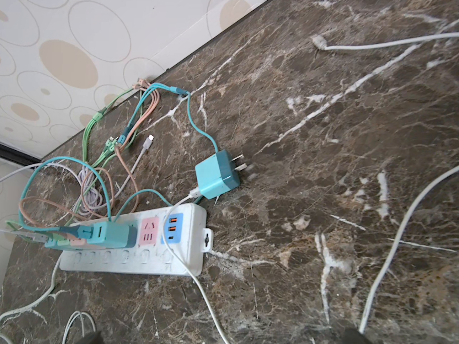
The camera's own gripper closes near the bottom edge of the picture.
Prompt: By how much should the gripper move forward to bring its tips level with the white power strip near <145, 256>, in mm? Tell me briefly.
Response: Looks like 180mm.

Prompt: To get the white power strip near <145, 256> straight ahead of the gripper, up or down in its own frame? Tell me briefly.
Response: Move down.

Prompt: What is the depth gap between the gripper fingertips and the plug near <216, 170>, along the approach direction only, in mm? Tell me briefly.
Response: About 202mm.

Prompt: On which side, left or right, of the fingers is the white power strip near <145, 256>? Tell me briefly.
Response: Left, judging by the image.

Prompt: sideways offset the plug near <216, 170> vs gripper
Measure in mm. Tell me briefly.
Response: Roughly 3mm to the left.

